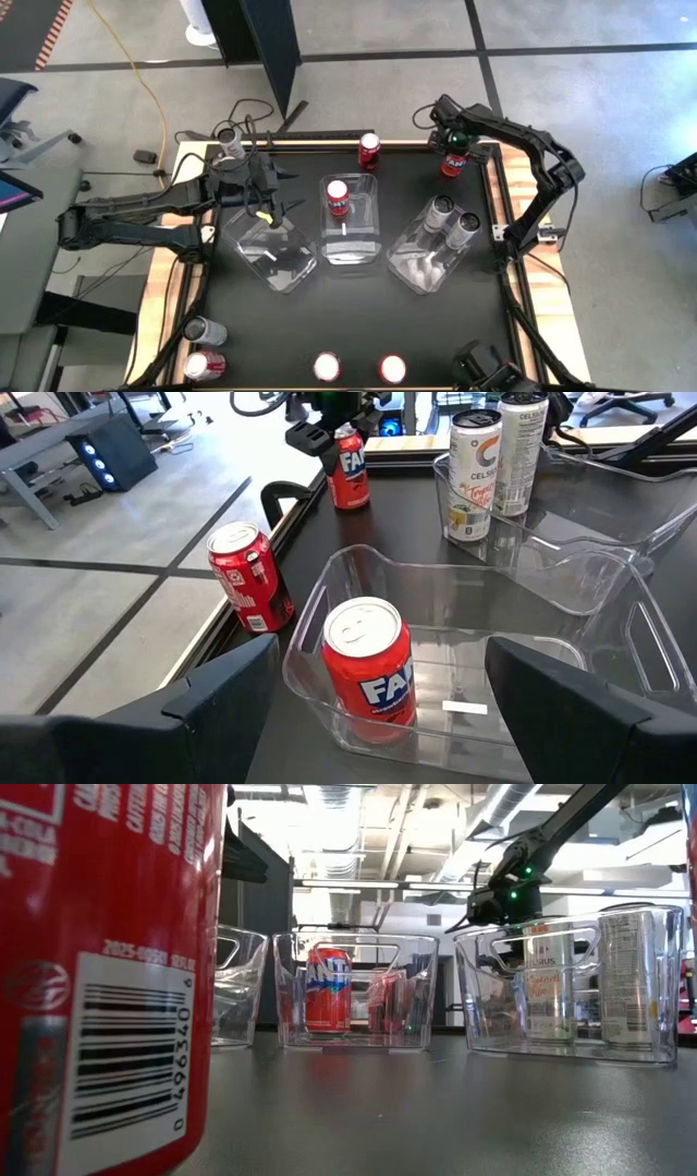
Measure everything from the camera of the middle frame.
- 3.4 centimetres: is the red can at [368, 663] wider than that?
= yes
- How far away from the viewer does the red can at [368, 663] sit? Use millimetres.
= 227
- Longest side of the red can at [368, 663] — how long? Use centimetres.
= 9.1
